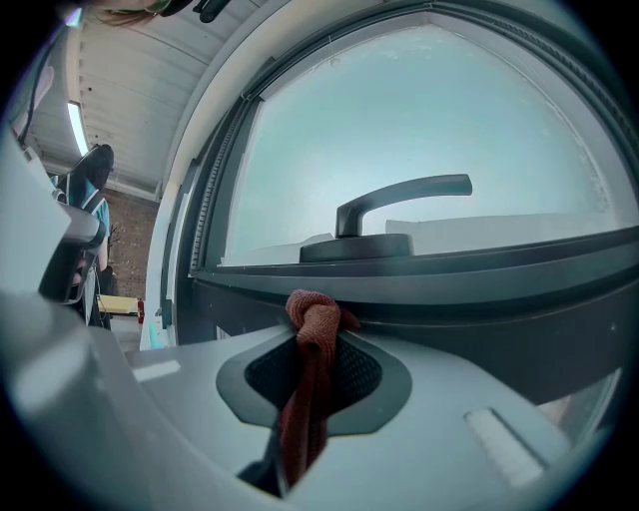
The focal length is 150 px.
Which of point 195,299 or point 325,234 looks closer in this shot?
point 325,234

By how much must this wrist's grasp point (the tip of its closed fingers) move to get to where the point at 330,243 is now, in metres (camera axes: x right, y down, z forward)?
(0.018, -0.061, 0.041)

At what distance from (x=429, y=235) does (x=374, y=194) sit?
0.069 meters

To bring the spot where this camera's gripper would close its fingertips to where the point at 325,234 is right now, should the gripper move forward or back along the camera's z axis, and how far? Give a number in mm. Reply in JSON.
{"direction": "forward", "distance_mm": 85}

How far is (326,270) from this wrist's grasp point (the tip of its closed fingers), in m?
0.042

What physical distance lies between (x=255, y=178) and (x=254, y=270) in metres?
0.297

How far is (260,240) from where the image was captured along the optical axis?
290mm

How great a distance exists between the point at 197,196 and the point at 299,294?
0.473 m

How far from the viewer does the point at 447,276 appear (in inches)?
2.36

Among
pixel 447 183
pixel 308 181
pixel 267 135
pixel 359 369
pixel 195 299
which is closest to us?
pixel 359 369

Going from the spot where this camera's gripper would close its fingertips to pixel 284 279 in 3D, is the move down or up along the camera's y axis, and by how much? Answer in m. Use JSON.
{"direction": "up", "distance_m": 0.030}

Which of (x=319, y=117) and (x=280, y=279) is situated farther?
(x=319, y=117)

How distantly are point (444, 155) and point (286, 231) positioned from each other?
247mm

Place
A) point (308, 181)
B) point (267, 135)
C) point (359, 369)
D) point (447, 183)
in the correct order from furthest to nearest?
point (267, 135), point (308, 181), point (447, 183), point (359, 369)

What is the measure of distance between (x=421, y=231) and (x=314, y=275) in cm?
11.6

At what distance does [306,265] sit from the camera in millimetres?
136

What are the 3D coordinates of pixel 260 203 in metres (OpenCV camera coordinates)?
(-0.134, -0.108, 0.317)

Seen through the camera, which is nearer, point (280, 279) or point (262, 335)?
point (262, 335)

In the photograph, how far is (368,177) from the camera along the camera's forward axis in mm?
178

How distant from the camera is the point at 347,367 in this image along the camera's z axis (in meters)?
0.071

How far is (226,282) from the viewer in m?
0.176

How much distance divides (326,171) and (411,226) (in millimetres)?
151

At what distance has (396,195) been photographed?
0.119m

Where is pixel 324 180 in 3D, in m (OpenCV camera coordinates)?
(0.007, -0.109, 0.218)

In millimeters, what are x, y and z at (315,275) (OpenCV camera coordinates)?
(-4, 21, 125)

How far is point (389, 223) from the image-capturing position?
0.505 feet

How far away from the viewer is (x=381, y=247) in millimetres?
120
